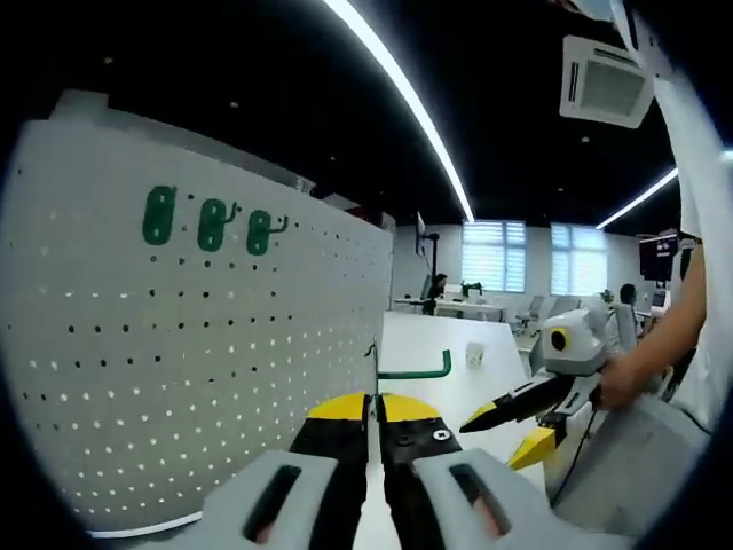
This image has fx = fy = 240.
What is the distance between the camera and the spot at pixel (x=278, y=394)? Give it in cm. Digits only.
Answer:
24.6
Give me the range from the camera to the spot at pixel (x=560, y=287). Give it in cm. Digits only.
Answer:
452.0
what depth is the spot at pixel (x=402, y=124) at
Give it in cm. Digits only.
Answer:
239.9
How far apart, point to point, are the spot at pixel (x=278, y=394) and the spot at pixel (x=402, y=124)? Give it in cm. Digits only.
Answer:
294.5
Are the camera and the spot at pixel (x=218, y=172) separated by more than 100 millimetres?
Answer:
Yes
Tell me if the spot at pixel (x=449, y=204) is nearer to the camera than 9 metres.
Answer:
Yes
